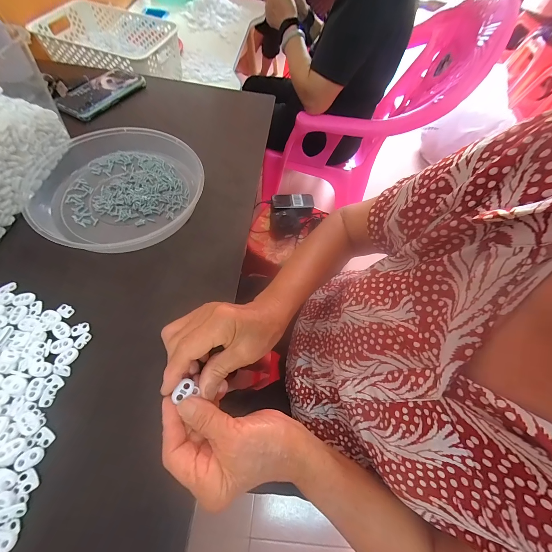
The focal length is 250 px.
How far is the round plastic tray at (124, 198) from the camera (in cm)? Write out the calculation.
Endpoints: (30, 198), (200, 198)
Actual span ≈ 25.7 cm
Span in pixels = 200 - 30 = 170 px
Distance = focal length × actual span / span in pixels = 250 × 25.7 / 170 = 37.8 cm
